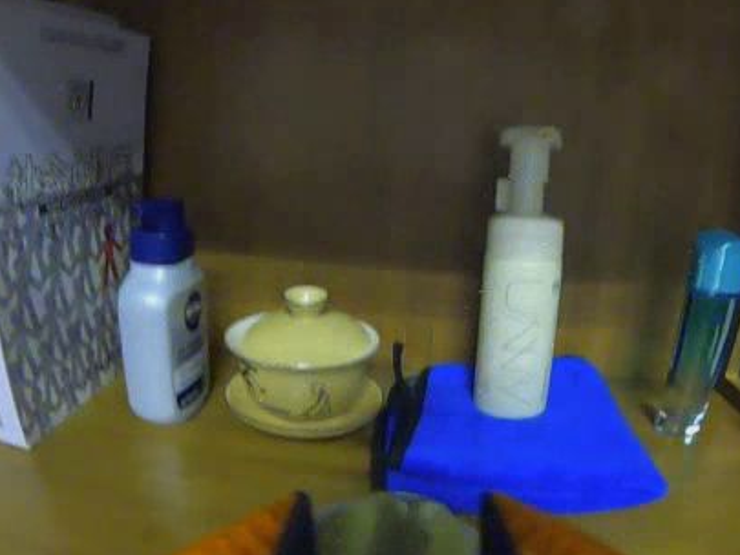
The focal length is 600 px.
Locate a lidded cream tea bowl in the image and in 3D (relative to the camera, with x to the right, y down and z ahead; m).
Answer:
(304, 358), at (-0.032, 0.046, 0.290)

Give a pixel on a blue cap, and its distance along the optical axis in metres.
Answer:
(163, 232), 0.287 metres

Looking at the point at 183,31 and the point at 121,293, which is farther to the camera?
the point at 183,31

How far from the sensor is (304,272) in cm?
40.5

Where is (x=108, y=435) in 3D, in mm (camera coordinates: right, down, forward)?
(-142, 99, 293)

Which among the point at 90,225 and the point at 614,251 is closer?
the point at 90,225

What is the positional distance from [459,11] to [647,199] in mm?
192

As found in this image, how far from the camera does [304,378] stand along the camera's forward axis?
0.952 ft

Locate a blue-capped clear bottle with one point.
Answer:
[709,327]

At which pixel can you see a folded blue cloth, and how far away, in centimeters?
(532,446), 28.5 centimeters

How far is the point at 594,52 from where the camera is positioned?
34.6 cm

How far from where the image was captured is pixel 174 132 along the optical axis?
1.253 ft

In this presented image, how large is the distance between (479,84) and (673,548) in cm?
32.4

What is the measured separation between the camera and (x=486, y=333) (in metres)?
0.326

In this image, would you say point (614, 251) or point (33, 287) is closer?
point (33, 287)

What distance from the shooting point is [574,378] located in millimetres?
362

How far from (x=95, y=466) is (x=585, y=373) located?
0.985 ft

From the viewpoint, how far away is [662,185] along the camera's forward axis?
370 mm

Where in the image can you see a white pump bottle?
(519, 282)

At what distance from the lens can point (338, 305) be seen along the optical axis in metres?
0.410

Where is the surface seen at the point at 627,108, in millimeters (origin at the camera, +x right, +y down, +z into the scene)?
(171, -128, 356)

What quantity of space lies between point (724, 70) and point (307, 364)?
35.3 centimetres
